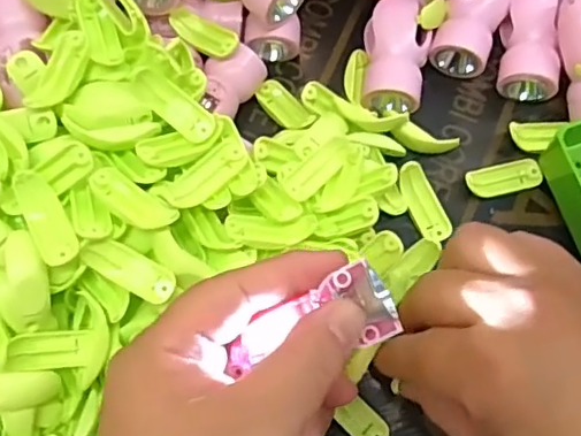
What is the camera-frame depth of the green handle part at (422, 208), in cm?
33.3
